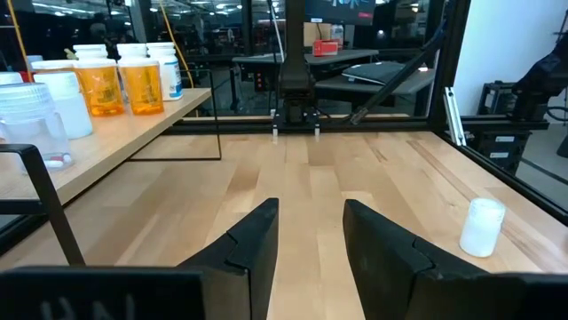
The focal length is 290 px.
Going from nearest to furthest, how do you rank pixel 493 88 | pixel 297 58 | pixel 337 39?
pixel 297 58 → pixel 337 39 → pixel 493 88

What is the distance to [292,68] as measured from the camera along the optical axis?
65.4 cm

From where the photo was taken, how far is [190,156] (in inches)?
24.09

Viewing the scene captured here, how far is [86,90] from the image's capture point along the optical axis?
1.149ft

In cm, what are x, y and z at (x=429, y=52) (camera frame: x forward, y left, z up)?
(66.2, -33.3, 25.6)

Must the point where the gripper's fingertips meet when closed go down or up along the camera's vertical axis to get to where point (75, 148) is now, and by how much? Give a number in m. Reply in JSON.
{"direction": "up", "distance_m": 0.033}

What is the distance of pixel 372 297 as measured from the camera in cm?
7.8

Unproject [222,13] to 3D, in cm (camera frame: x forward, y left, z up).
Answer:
(309.4, 69.6, 161.7)

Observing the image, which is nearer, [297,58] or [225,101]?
[297,58]

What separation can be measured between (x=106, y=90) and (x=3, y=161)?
5.89 inches

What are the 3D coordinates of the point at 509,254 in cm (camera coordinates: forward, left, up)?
(32.5, -25.6, -10.4)

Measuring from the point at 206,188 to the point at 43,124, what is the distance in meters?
0.270

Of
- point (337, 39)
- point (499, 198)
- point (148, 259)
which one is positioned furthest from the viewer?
point (337, 39)

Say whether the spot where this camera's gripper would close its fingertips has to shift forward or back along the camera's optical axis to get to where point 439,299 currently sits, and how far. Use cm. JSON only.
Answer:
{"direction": "back", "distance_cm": 6.0}

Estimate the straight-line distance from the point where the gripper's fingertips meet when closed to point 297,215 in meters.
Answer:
0.303

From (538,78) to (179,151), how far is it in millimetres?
828

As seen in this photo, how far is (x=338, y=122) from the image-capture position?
73.5 cm

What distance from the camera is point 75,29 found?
100.29 inches

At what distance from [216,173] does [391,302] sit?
493 millimetres

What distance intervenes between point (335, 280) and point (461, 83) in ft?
9.219

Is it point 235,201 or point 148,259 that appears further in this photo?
point 235,201

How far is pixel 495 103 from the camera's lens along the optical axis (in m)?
2.466

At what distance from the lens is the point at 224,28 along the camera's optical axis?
123.69 inches

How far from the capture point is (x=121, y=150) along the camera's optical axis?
0.845ft

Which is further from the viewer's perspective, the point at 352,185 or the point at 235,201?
the point at 352,185

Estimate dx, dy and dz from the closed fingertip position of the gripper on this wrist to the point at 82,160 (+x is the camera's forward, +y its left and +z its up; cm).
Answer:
(12.2, 17.7, 2.1)

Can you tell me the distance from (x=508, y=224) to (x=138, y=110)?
0.504m
